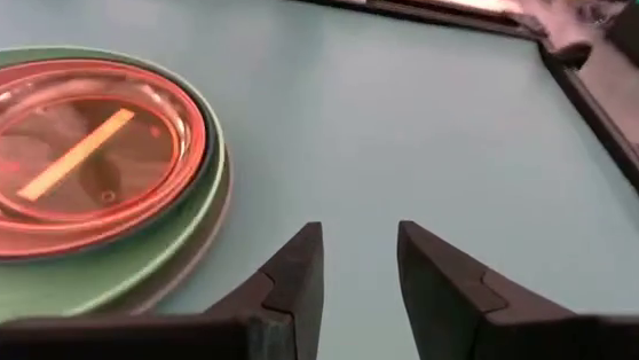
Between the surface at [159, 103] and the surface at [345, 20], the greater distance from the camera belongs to the surface at [345, 20].
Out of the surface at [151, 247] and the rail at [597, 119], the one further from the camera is the rail at [597, 119].
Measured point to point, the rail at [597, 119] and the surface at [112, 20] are 22.9 inches apart.
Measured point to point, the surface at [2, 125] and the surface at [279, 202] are 8.0 inches apart.
